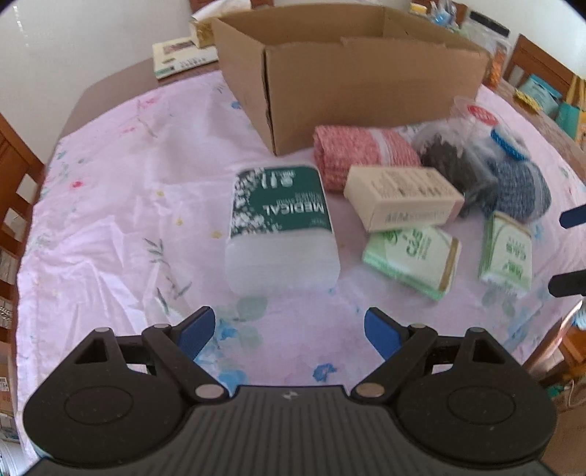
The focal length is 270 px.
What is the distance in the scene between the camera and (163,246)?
19.0 centimetres

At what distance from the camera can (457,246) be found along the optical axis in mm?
163

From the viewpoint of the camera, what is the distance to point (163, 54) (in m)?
0.41

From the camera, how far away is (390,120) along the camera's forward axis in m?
0.25

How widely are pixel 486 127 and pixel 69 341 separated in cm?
43.7

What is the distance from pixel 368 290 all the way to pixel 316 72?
163 millimetres

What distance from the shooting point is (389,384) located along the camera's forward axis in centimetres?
6.1

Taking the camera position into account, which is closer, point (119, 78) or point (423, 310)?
point (423, 310)

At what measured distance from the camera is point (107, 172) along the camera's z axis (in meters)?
0.24

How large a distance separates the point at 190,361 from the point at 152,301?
11.5 cm

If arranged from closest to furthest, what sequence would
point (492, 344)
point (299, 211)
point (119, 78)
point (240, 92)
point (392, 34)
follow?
point (492, 344), point (299, 211), point (240, 92), point (392, 34), point (119, 78)

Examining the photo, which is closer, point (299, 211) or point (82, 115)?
point (299, 211)

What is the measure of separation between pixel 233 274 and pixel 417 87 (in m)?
0.24

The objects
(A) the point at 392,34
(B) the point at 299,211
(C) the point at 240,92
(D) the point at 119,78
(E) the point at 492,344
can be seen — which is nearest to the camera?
(E) the point at 492,344

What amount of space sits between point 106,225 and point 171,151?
10.2 centimetres

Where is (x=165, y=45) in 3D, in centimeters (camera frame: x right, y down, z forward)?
(-27.0, -43.7, 42.7)

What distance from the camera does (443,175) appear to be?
185 millimetres

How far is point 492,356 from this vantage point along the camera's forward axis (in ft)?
0.23

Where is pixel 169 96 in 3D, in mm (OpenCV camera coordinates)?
(-173, -217, 322)

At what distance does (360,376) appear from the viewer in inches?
5.63

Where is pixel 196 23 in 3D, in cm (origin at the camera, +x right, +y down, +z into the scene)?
(-17.1, -41.1, 35.4)

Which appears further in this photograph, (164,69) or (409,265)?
(164,69)

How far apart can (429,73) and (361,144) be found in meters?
0.12
